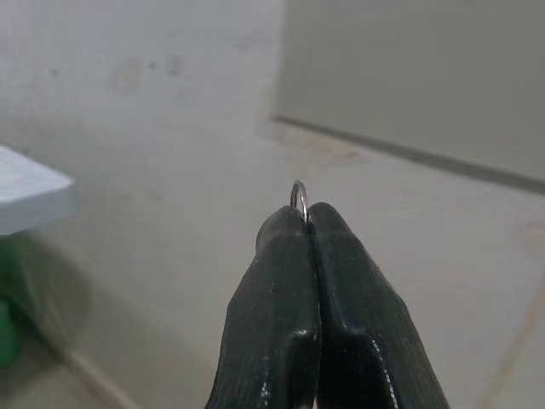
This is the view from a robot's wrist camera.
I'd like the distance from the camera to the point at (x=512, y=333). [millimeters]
285 millimeters.
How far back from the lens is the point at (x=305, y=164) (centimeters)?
36.3 centimeters.
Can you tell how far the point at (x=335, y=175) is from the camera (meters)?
0.344 meters.
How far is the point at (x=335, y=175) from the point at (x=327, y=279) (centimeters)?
28.6 centimeters.
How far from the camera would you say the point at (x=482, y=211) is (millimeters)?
271 millimeters.
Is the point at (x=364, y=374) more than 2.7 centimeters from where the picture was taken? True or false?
True.
